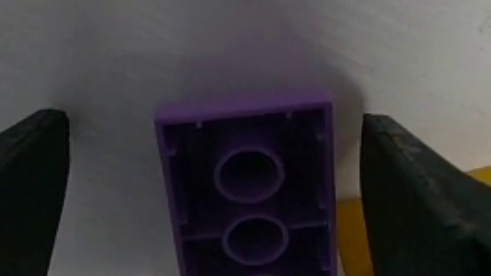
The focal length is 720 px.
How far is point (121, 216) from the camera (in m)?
0.16
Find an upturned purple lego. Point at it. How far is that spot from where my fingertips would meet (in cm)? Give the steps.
Where the fingertips would meet: at (210, 129), depth ≈ 14.9 cm
Upturned purple lego: at (247, 225), depth ≈ 14.4 cm
Ahead = object depth - fingertip depth = 14.4 - 14.9 = -0.5 cm
Right of the fingertips ≈ 0.8 cm
Down from the fingertips ≈ 1.9 cm
Total distance = √(ahead² + right² + down²) = √((-0.5)² + 0.8² + 1.9²) = 2.1 cm
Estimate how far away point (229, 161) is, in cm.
13.5
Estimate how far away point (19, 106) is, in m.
0.15
